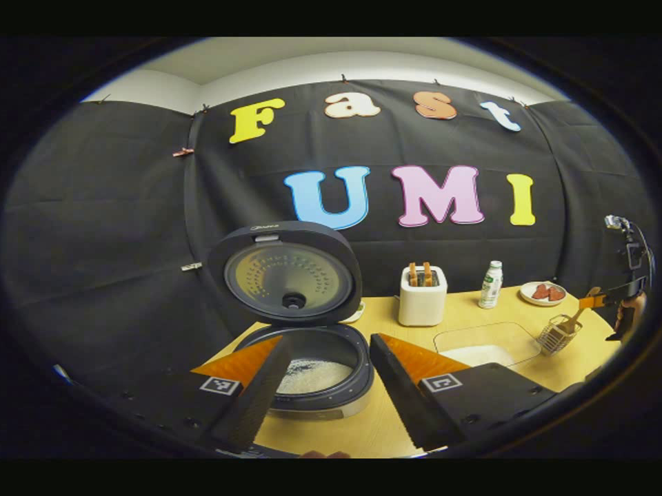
Between point (413, 325) and point (354, 130), the one more in the foreground is point (413, 325).
Of point (468, 184) and point (214, 186), the one farther from the camera is point (214, 186).
Out of point (249, 288) and point (175, 244), closest to the camera is point (249, 288).
In this image, the depth of point (210, 387) is roughly 6.1cm.
The distance of point (249, 288) from point (214, 186) is about 78.7cm.
